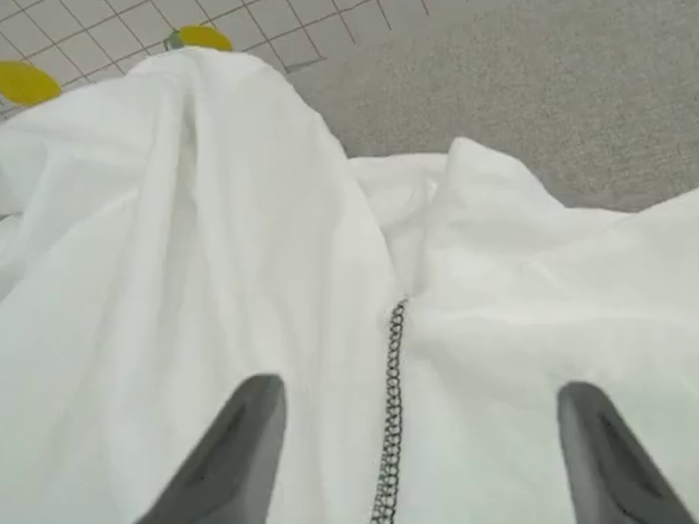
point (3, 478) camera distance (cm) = 24.6
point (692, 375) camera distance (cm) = 14.6
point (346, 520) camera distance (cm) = 17.5
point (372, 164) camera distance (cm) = 28.0
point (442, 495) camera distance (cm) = 16.3
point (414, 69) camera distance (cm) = 33.0
